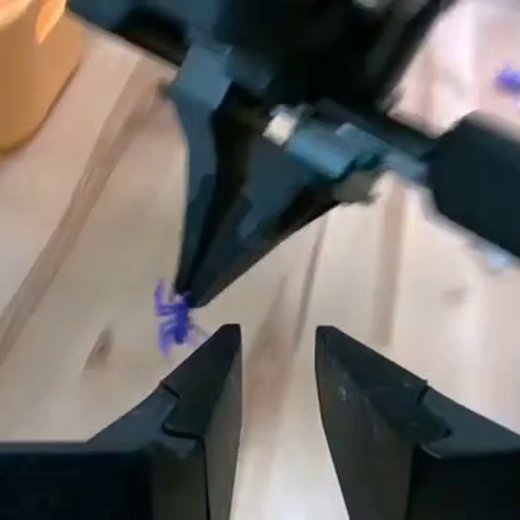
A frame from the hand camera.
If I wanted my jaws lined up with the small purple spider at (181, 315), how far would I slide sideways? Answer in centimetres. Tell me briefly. Should be 3.2 centimetres left.
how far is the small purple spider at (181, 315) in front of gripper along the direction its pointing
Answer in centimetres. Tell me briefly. Still 6.7 centimetres.
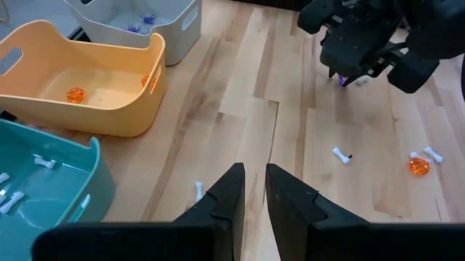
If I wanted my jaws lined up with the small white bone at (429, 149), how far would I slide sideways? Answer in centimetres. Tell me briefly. Should be 26.2 centimetres right.
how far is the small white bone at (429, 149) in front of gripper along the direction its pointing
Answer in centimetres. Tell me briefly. Still 20.3 centimetres.
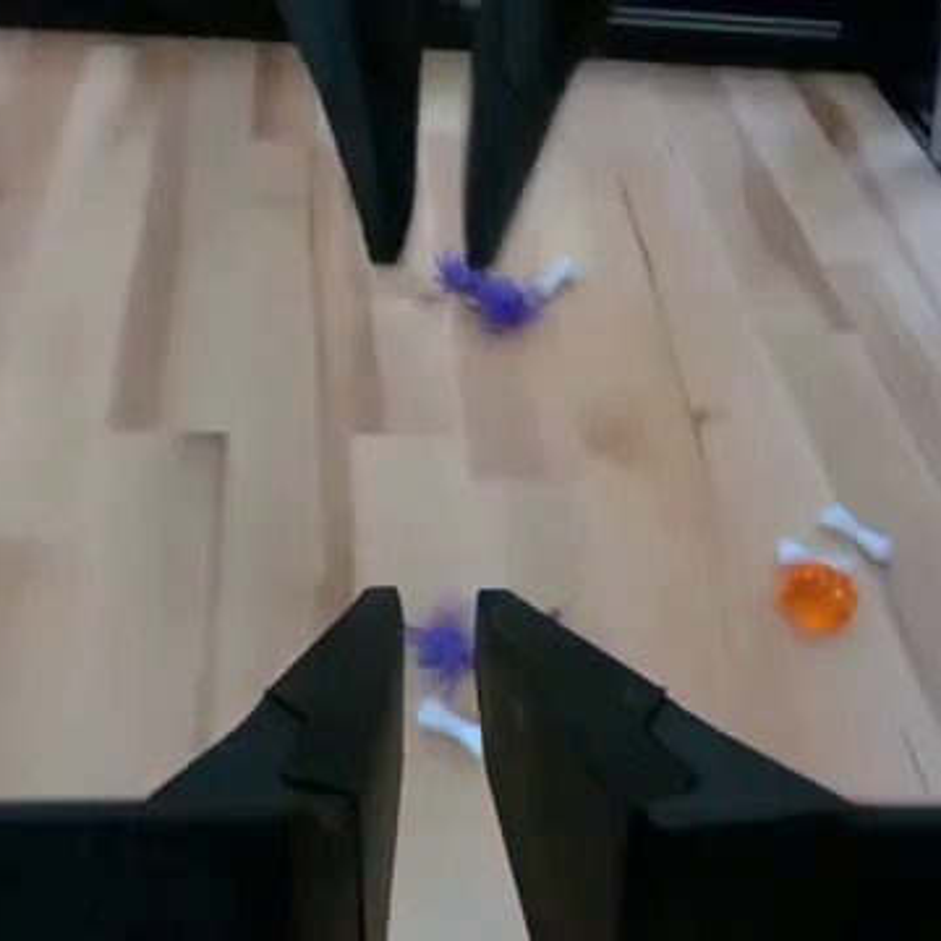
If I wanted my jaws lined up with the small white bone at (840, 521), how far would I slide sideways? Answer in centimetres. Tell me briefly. Should be 15.7 centimetres right.
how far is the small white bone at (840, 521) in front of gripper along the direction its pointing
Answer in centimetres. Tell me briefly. Still 17.8 centimetres.
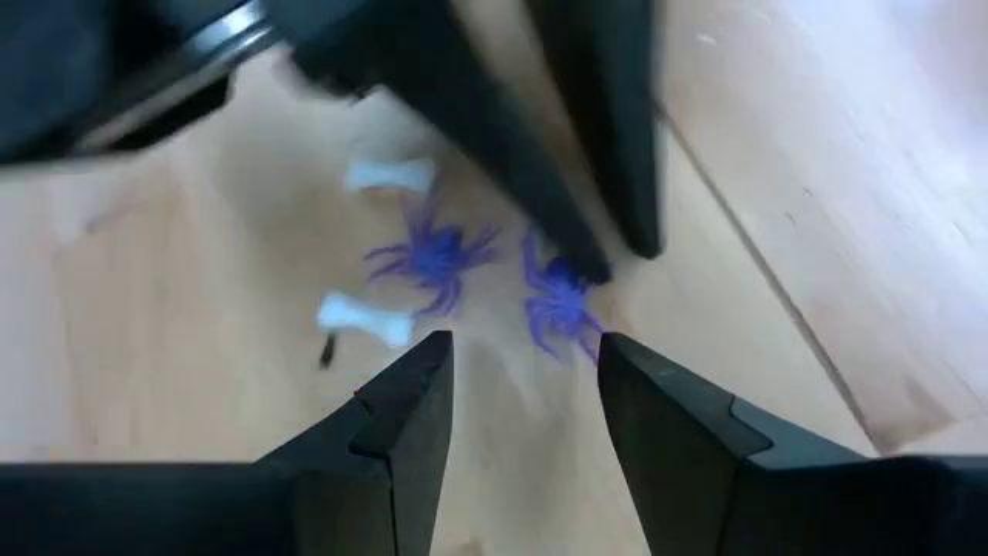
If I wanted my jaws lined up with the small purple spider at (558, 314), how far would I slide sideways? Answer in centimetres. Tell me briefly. Should be 0.6 centimetres right.
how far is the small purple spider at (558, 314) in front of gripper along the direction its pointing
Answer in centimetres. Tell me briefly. Still 1.7 centimetres.
